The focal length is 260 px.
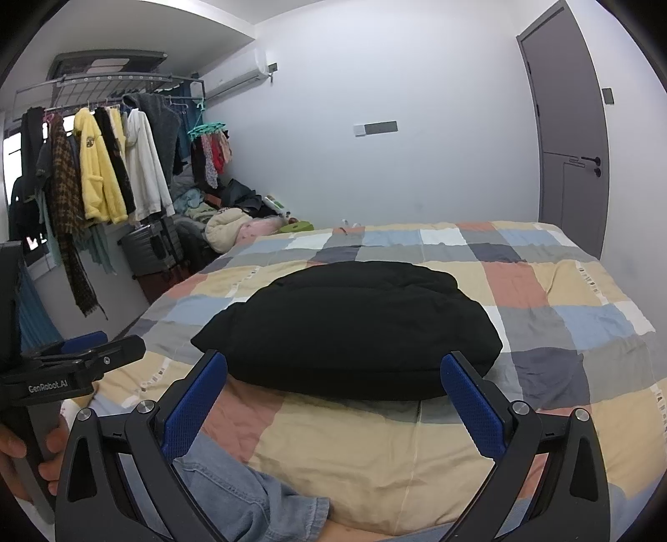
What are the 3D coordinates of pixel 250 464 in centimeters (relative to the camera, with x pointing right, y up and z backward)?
(-13.0, -30.1, -31.8)

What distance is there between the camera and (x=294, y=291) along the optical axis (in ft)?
1.617

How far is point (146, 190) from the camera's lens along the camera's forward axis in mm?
1202

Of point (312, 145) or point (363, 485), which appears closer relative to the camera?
point (363, 485)

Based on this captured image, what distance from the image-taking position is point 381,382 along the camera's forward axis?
0.356m

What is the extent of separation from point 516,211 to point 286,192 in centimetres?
204.2

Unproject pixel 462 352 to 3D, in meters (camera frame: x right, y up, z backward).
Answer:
(0.192, -0.109, -0.329)

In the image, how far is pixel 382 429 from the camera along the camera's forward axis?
0.347 m

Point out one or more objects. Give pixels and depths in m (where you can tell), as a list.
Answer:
- grey door (571, 125)
- suitcase (146, 246): 1.660 m

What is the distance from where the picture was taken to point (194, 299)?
0.870 meters

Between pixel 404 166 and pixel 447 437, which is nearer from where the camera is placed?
pixel 447 437

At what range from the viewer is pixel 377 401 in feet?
1.305

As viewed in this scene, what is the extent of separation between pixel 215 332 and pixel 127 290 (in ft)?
7.112

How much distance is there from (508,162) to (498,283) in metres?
1.625

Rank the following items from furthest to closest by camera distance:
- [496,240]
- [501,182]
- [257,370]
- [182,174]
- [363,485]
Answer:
1. [182,174]
2. [501,182]
3. [496,240]
4. [257,370]
5. [363,485]

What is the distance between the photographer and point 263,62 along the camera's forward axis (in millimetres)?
1575

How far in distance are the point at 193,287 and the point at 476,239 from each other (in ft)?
3.825

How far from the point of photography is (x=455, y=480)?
235 mm
